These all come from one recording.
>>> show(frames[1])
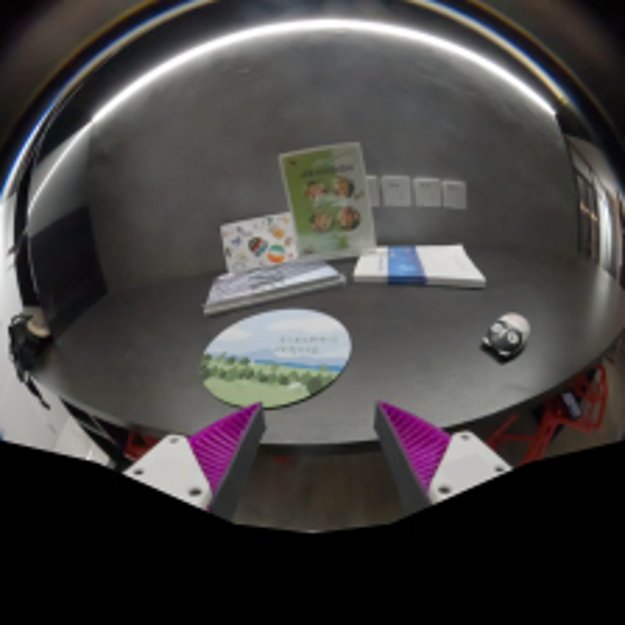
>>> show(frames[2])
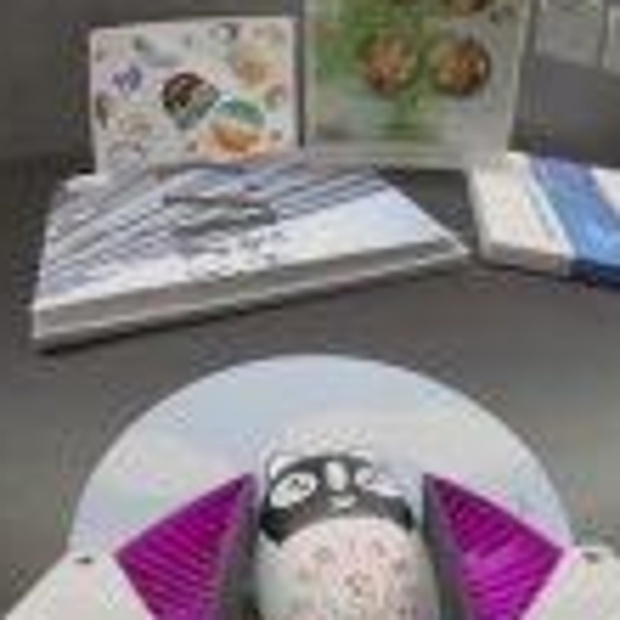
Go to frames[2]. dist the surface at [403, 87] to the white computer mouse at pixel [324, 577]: 42.2 centimeters.
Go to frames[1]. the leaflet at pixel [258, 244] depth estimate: 68.1 centimeters.
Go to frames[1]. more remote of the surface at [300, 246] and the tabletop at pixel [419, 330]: The surface at [300, 246].
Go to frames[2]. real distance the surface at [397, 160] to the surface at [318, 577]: 41.7 centimeters.
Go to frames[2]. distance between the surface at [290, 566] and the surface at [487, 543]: 6.8 centimeters.
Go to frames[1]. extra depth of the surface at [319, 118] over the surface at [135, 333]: 8.7 centimeters.
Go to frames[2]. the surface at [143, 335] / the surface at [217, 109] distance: 27.6 centimeters.
